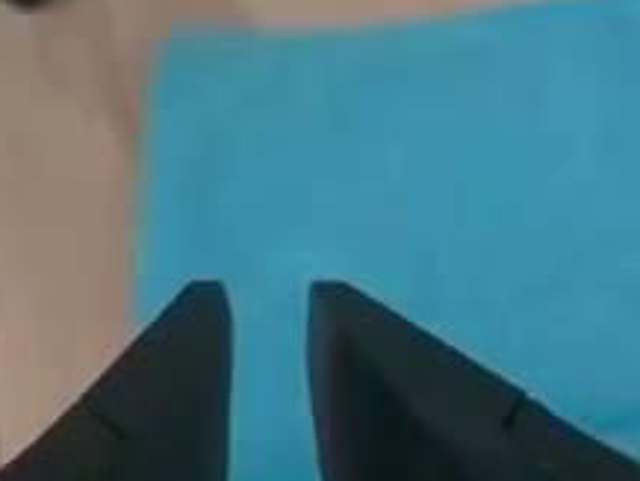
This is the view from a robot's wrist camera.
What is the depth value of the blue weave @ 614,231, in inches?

8.8

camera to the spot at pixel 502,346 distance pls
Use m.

0.208

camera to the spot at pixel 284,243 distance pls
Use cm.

22.8

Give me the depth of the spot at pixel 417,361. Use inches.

3.4

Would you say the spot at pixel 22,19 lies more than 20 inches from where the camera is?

nope

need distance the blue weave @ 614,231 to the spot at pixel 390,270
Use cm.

4.9

